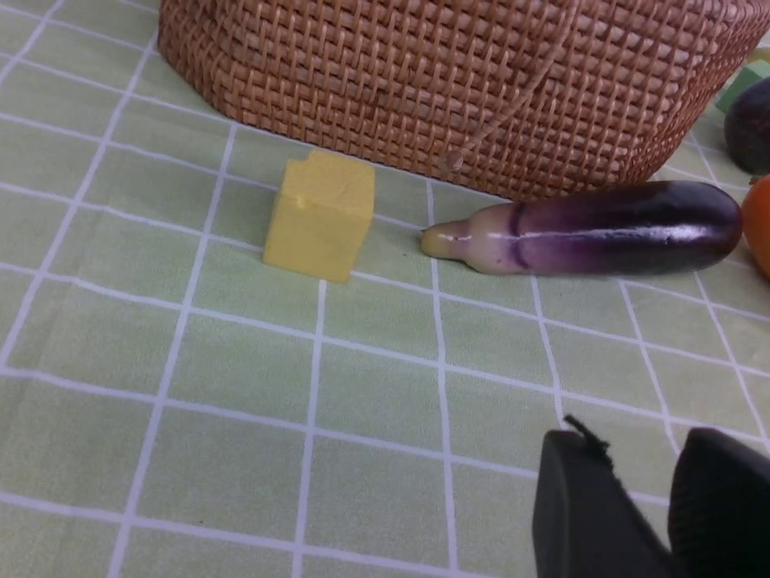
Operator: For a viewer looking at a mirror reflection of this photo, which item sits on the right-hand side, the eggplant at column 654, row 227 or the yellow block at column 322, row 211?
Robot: the yellow block
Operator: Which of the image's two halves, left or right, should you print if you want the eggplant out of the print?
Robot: left
